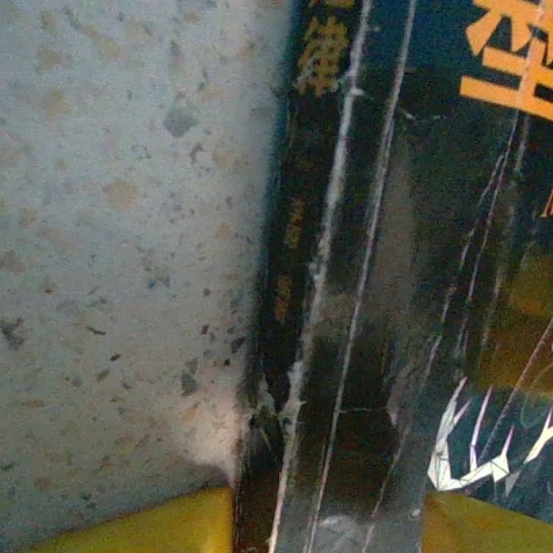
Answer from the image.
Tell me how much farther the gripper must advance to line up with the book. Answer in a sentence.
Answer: The forward distance from the fingertips along the approach axis to the book is 0.020 m.
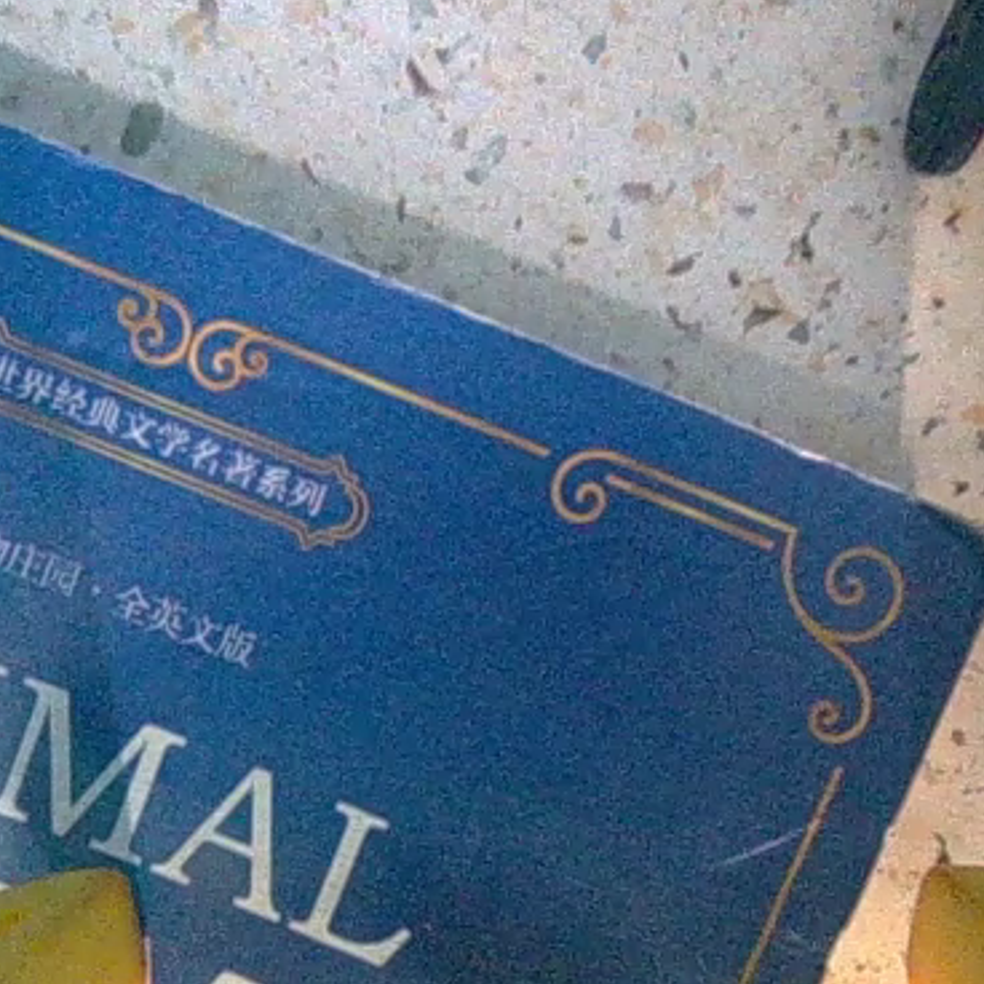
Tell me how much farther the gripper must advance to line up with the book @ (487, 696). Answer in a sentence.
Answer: The forward distance from the fingertips along the approach axis to the book @ (487, 696) is 0.008 m.
